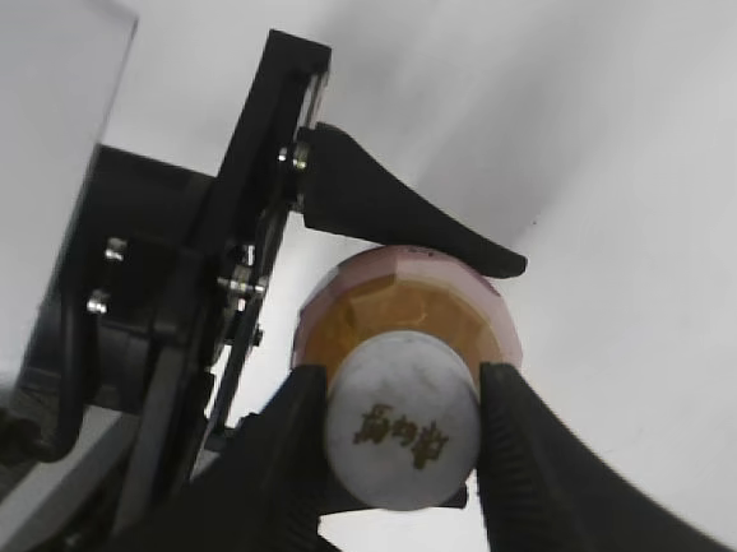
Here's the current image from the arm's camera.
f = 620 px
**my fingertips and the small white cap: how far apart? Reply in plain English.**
I'd put it at 0.5 inches.

